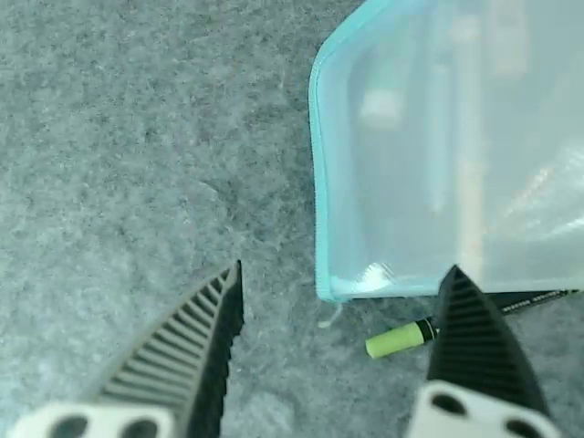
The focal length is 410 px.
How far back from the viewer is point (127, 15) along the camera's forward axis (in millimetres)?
226

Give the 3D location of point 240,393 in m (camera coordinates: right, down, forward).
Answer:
(-0.025, 0.084, 0.202)

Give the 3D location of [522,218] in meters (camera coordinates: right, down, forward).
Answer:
(0.110, -0.002, 0.197)

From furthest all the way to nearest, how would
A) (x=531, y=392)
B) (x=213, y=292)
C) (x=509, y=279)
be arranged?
(x=509, y=279), (x=213, y=292), (x=531, y=392)

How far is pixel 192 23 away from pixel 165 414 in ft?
0.670

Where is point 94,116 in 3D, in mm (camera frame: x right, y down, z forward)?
(-107, -57, 224)

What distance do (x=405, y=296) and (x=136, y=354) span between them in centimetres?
14.1

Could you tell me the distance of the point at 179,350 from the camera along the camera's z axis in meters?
0.094

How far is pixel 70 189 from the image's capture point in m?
0.221

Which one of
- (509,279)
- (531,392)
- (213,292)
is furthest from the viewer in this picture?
(509,279)

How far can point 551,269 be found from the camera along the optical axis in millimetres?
191

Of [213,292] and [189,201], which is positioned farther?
[189,201]

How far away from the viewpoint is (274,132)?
0.211m

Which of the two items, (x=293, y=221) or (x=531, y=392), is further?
(x=293, y=221)

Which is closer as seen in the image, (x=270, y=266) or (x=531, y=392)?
(x=531, y=392)

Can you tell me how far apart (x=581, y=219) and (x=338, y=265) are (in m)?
0.113

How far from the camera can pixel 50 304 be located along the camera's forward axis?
0.215 metres

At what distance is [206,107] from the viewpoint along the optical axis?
21.3 cm

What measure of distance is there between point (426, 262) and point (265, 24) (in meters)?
0.147

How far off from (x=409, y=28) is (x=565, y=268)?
138 millimetres

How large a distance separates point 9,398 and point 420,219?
0.739 feet

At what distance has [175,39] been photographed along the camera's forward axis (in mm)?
221

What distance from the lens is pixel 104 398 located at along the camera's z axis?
0.082 metres
